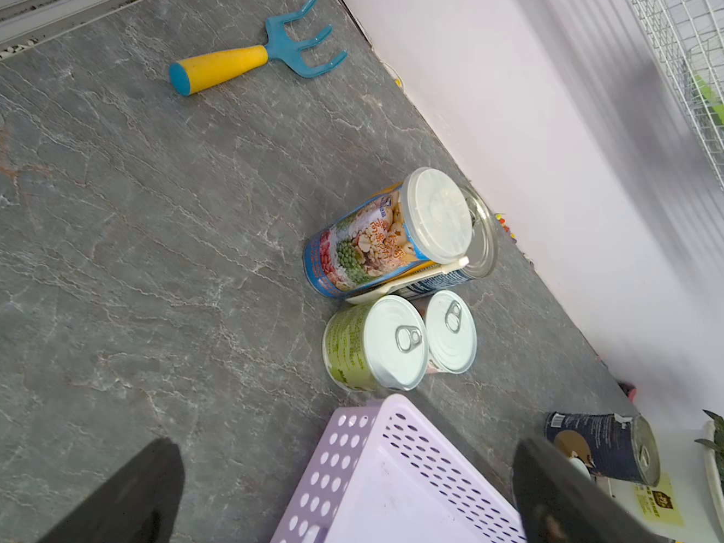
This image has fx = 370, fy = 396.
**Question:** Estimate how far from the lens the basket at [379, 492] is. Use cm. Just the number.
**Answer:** 34.7

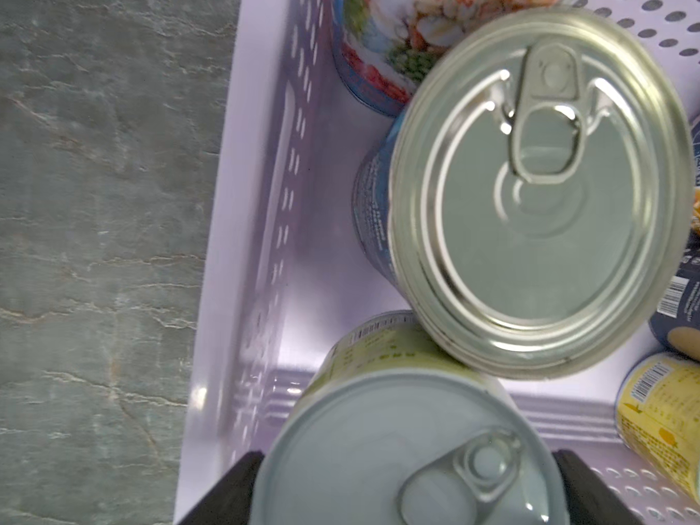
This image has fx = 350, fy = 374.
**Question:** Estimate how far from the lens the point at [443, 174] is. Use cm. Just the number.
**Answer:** 8.1

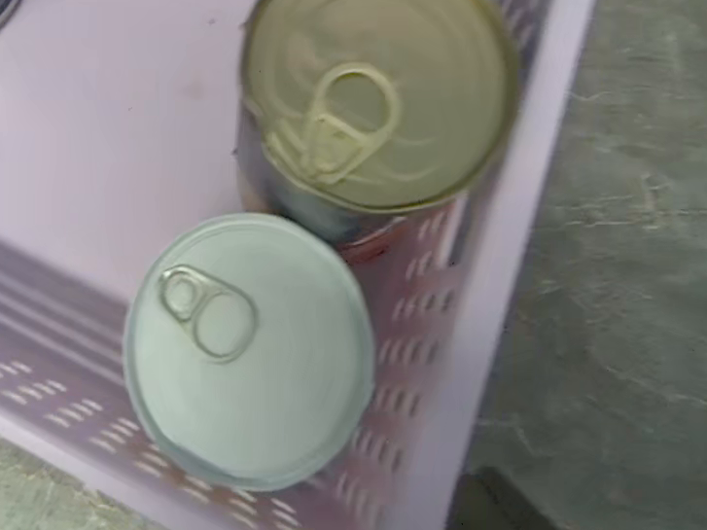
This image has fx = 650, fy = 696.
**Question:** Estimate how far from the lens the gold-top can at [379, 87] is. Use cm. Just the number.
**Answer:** 17.7

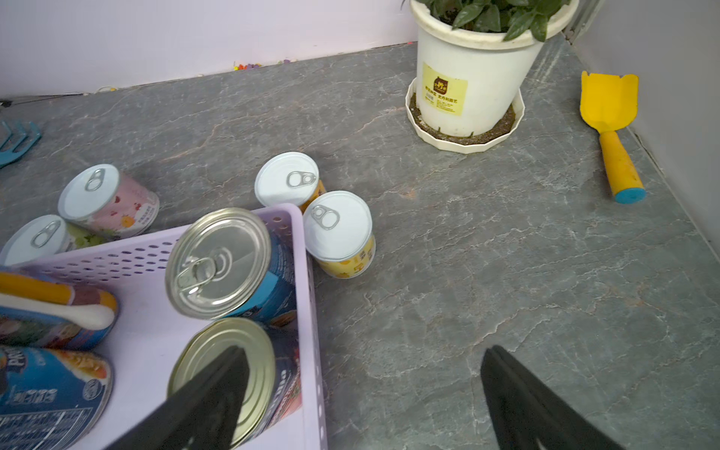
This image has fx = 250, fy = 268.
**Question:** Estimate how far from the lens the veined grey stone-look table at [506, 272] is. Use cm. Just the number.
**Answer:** 28.4

